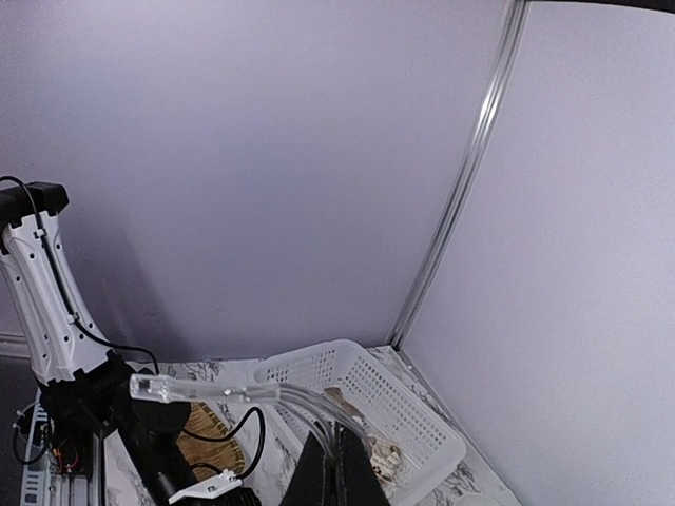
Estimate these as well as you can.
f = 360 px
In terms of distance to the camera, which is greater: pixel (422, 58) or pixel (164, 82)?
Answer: Pixel (422, 58) lies farther out.
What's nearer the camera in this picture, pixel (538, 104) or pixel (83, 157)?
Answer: Pixel (83, 157) is nearer the lens.
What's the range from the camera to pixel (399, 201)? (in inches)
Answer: Maybe 30.4 inches.
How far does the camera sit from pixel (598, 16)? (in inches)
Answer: Its depth is about 18.4 inches.
